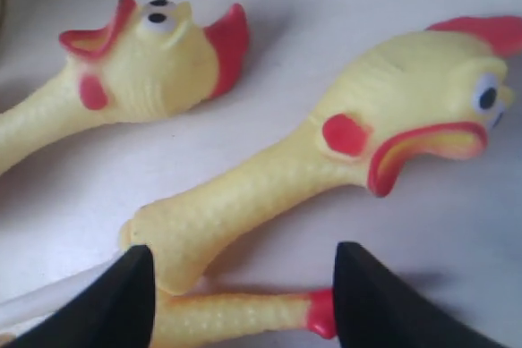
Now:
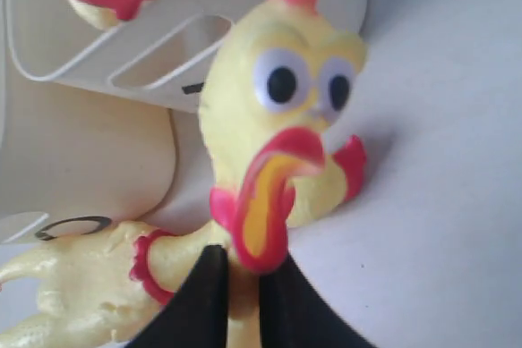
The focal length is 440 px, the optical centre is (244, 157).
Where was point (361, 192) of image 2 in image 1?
[234, 87]
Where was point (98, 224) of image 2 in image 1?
out of view
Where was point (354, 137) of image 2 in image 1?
[237, 7]
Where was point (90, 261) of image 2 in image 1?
out of view
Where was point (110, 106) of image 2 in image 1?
out of view
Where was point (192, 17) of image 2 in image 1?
out of view
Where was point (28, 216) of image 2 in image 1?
out of view
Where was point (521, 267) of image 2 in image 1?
[406, 195]
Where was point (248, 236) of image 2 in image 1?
moved
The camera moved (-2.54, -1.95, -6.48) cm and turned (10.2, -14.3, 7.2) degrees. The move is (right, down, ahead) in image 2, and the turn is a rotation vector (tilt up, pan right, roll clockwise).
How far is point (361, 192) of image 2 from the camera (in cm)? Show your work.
In image 1: (234, 87)
Lens distortion: small
Corrected for the turn = (234, 87) rotated by (-10.2, 14.3, -7.2) degrees = (341, 160)
Disparity in y = 160 - 192 = -32 px
Pixels from centre = 160 - 157 = 3 px
Depth = (focal length * move down - pixels from centre * move ahead) / disparity = (440 * (-1.95) - 3 * (-6.48)) / (-32) = (-858 - (-19.44)) / (-32) = -838.56 / (-32) = 26.2 cm
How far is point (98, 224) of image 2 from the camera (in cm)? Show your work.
In image 1: out of view, so can't triangulate
Depth by eye ≈ 36.0 cm
